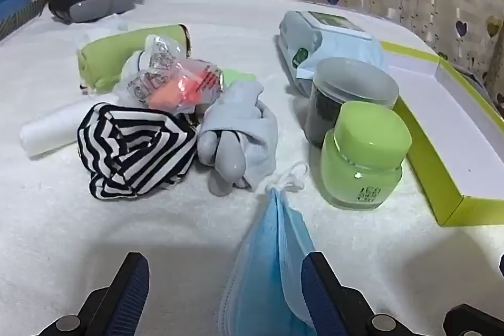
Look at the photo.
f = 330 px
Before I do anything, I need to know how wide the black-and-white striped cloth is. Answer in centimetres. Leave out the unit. 5.5
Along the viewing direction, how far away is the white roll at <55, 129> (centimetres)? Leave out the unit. 21.6
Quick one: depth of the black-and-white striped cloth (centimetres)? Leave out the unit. 19.6
